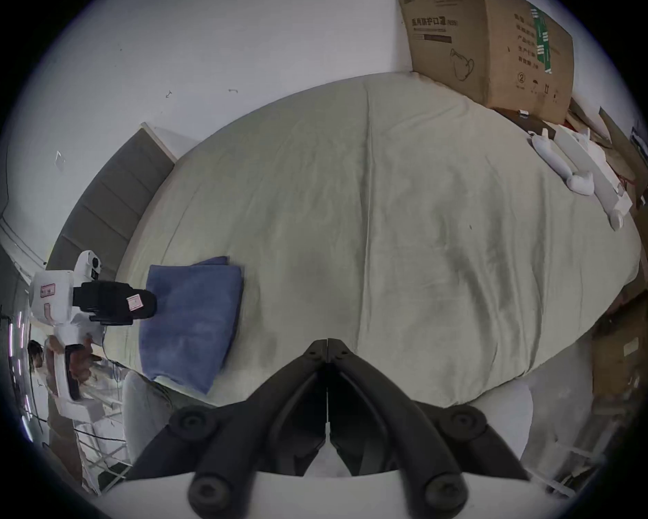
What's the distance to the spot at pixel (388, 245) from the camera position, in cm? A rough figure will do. 22
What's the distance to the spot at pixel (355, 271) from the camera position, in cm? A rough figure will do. 22
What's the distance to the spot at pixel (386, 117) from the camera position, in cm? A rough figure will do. 37
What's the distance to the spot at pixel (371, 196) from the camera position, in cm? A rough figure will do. 26
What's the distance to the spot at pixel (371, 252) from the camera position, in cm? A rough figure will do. 22
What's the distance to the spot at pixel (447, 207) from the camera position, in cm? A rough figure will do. 22
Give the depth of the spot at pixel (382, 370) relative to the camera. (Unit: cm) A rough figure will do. 16
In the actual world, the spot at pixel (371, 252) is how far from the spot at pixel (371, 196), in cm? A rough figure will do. 9
